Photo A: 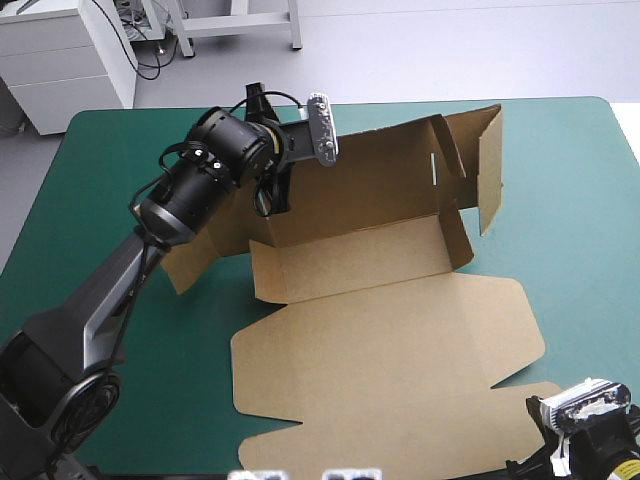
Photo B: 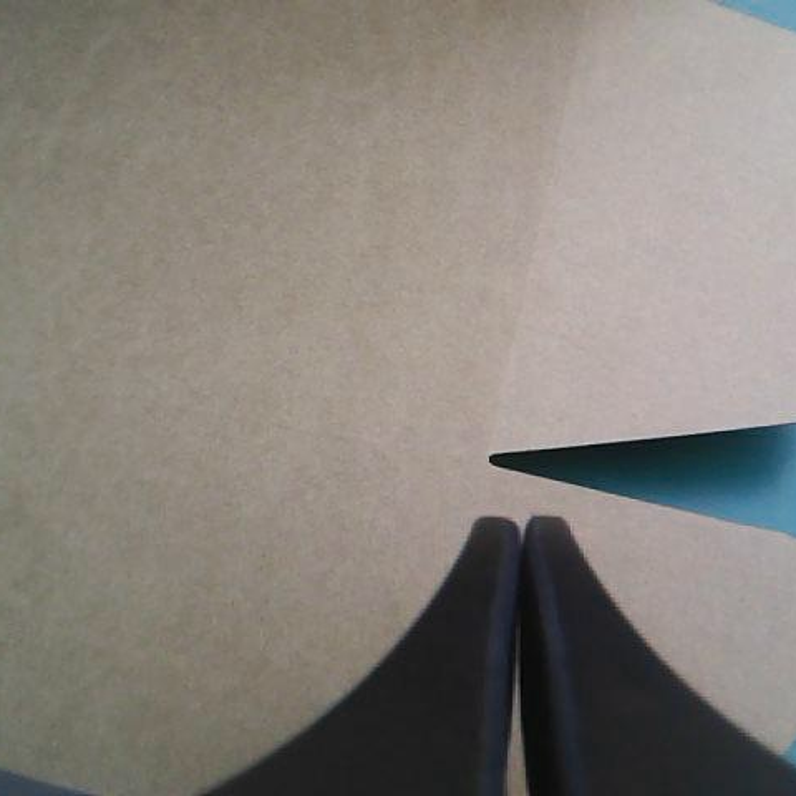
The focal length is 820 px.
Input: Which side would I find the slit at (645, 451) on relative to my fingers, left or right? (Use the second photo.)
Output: right
